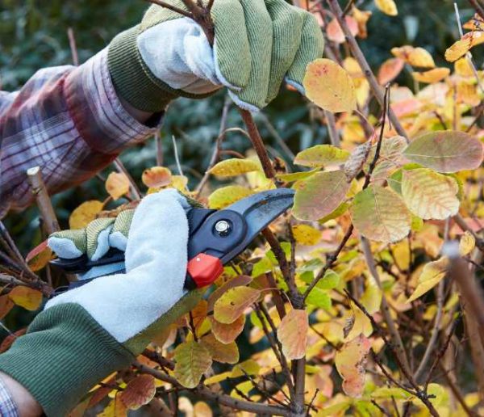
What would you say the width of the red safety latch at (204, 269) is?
Looks like 2.5 cm.
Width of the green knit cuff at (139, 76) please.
Looks like 8.3 cm.
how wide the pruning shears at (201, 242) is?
Close to 6.1 cm.
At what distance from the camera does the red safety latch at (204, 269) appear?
I'd estimate 97.4 cm.
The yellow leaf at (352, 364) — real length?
Maybe 5.1 cm.
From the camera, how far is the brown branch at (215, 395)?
That's 109.8 cm.
